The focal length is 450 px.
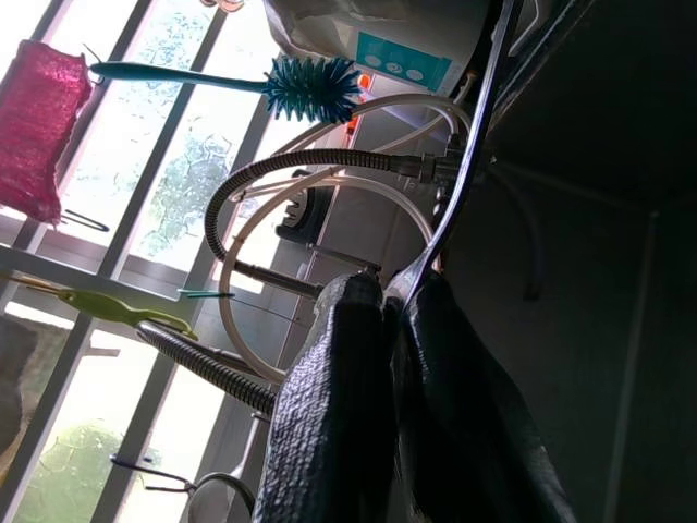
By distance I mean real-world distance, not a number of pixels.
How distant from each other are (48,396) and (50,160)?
0.28m

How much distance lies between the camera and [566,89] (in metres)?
0.35

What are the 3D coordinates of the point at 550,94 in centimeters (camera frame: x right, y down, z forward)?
(16.4, -13.8, 35.9)

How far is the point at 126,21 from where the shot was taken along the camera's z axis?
1.921ft

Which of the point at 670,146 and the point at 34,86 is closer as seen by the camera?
the point at 670,146

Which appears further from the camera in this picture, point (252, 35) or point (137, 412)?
point (252, 35)

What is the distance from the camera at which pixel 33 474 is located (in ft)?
1.64

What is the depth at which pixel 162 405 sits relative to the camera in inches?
19.48

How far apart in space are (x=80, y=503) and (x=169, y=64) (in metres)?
0.56

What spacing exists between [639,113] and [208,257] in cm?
44.8

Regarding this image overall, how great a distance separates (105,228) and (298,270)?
23.9cm

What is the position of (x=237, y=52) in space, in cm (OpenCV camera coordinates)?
(-15.8, -28.9, 60.4)

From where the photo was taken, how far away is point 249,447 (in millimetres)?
458

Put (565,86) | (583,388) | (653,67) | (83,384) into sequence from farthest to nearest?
1. (83,384)
2. (583,388)
3. (565,86)
4. (653,67)

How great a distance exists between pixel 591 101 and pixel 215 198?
344 mm

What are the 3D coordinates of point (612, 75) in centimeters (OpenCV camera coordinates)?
(19.4, -13.7, 32.2)

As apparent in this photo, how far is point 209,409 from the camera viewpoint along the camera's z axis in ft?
1.81

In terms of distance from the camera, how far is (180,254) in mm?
598

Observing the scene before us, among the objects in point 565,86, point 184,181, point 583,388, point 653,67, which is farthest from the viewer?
point 184,181

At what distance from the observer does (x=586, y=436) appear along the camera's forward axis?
42.7 cm

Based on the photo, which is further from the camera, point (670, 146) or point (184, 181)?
point (184, 181)

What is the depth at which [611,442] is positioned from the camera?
1.403 feet

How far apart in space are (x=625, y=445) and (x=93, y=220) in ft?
2.03
